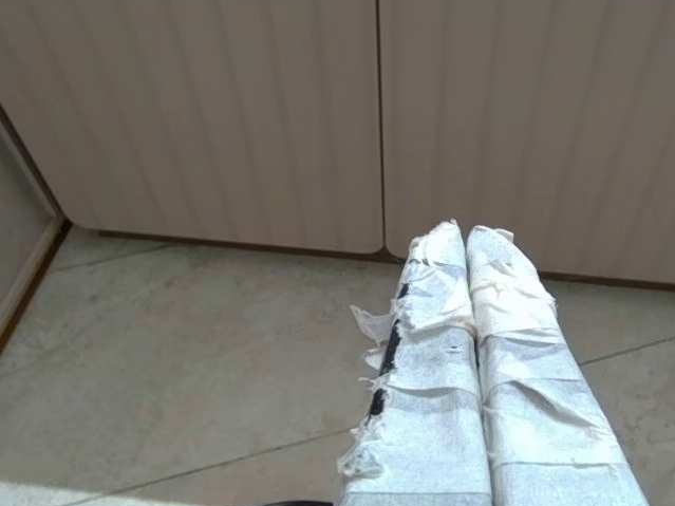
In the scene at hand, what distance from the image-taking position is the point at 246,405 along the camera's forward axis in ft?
2.749

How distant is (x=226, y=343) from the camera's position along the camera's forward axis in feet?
2.951

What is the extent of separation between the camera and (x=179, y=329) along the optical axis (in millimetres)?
921

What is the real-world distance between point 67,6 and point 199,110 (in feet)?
0.503

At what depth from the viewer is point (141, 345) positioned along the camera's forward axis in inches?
35.71

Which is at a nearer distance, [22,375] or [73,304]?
[22,375]

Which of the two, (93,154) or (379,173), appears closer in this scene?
(379,173)

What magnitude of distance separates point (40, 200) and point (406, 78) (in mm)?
564

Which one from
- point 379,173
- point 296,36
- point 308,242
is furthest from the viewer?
point 308,242

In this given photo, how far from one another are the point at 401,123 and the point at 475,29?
13.5 centimetres

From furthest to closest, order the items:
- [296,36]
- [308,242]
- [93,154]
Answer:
1. [308,242]
2. [93,154]
3. [296,36]

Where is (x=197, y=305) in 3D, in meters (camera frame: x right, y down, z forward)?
(-0.183, 0.072, 0.943)

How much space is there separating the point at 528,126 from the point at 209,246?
0.503m

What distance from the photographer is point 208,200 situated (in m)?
0.890

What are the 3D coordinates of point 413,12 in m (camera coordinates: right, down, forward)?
(0.070, -0.213, 0.624)

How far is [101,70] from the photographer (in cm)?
74.5

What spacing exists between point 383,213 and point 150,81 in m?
0.297

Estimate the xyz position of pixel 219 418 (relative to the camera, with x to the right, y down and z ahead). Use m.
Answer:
(-0.138, 0.198, 0.828)

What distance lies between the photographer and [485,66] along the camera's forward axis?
652 millimetres

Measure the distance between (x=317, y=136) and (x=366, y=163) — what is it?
6.2 centimetres

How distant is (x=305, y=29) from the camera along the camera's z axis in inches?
26.04

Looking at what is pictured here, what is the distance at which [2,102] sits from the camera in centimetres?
81.0
